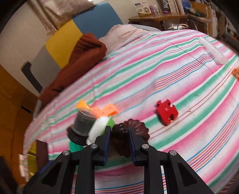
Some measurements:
Q1. At what distance from the camera does the cap at pixel (83, 125) appear? (in meters) Return JSON.
A1. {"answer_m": 0.179}

Q2. Range to the brown mould at pixel (140, 129)? (in meters) Return JSON.
A2. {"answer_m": 0.138}

Q3. Depth reading at the bottle at pixel (101, 128)? (in meters) Return JSON.
A3. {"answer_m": 0.163}

Q4. What's the distance from my viewpoint to pixel (90, 117)? (in meters) Return JSON.
A4. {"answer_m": 0.182}

Q5. Depth to pixel (47, 71), please. (in meters) Return JSON.
A5. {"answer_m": 0.735}

Q6. What is the distance between the camera and pixel (157, 63)? (in meters) Return JSON.
A6. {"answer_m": 0.240}

Q7. Pixel (84, 113) and pixel (132, 76): which of them is farther from the lens? Return JSON.
A7. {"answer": "pixel (132, 76)"}

Q8. Tell me the distance between the brown mould at pixel (140, 129) and the bottle at pixel (101, 128). (in meters) Return JSON.
A8. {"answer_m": 0.070}

